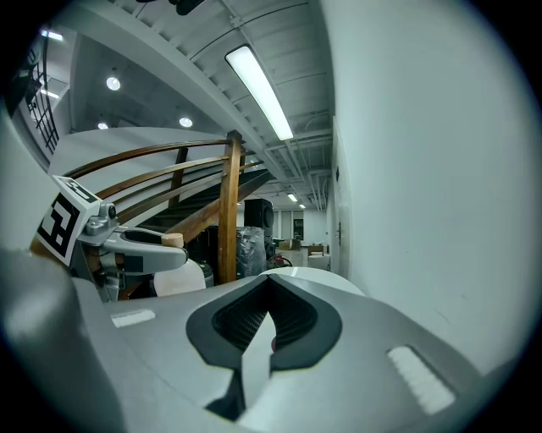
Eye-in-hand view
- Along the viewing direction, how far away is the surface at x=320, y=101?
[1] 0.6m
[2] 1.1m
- [2]
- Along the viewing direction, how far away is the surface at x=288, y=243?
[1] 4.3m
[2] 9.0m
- [1]
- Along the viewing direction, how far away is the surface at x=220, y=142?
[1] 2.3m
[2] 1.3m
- [2]
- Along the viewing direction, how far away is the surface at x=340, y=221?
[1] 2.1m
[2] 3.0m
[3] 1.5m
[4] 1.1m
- [3]
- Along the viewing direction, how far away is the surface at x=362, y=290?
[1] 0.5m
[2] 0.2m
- [1]
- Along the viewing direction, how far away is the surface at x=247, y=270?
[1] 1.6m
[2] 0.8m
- [1]
